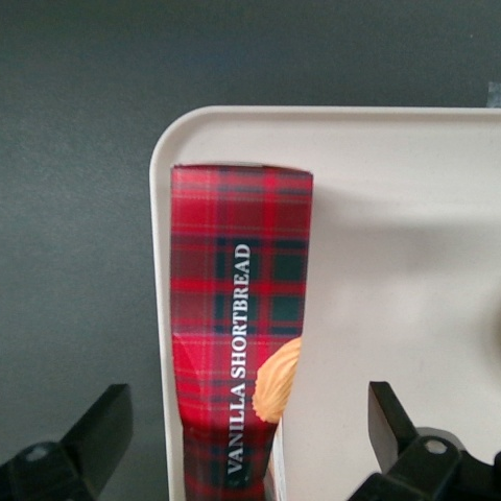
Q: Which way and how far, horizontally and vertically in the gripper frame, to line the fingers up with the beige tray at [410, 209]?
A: right: 8.7 centimetres, up: 6.7 centimetres
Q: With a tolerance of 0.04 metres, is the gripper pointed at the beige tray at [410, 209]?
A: no
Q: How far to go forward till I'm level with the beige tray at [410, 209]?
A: approximately 7.3 centimetres
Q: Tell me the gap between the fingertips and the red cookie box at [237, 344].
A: approximately 5.2 centimetres
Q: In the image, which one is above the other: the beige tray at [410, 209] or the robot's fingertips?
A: the beige tray at [410, 209]
